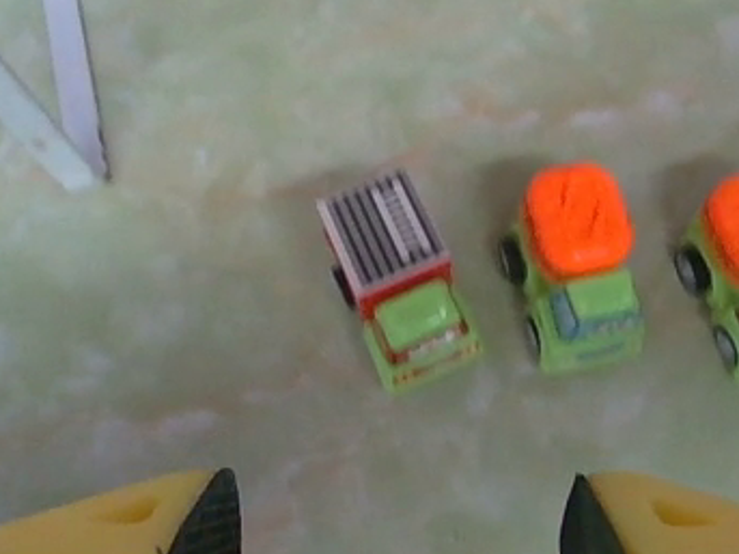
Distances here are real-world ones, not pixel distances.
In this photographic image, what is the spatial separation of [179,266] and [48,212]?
4.8cm

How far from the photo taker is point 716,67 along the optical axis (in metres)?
0.263

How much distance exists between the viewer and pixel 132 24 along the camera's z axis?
0.940 ft

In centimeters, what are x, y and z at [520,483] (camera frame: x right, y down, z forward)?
(4.0, 5.5, 23.0)

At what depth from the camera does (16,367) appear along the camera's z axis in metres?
0.252

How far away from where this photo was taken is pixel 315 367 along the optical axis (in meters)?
0.244

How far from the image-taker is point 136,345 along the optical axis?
0.251 metres

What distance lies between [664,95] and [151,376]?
0.178 m

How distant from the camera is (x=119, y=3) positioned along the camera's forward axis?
290 mm

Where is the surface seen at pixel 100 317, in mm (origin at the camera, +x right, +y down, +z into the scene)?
(-79, 12, 254)

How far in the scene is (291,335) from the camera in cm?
24.8

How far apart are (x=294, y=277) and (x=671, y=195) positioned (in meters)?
0.116

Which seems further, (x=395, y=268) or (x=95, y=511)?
(x=395, y=268)

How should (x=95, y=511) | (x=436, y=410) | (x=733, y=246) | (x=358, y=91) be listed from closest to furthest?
(x=95, y=511) < (x=733, y=246) < (x=436, y=410) < (x=358, y=91)

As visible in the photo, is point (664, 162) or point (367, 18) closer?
point (664, 162)

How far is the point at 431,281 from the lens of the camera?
0.218 meters

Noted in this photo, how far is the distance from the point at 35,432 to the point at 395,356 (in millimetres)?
106

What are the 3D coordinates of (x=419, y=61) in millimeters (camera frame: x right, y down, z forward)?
(16, -71, 273)

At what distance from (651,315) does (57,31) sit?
21.6 centimetres

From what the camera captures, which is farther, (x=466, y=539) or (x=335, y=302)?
(x=335, y=302)

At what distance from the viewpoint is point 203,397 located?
0.802 feet

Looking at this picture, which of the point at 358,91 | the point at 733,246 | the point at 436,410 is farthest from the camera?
the point at 358,91
